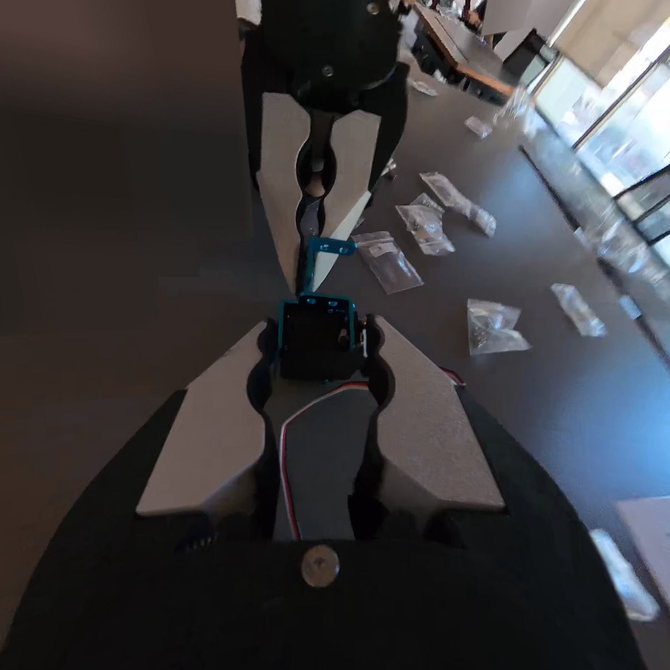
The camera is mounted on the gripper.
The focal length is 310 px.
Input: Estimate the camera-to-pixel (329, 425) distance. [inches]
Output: 6.8 inches.
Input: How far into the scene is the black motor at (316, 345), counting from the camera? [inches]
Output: 5.5 inches.
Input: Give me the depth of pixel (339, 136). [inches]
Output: 6.7 inches.
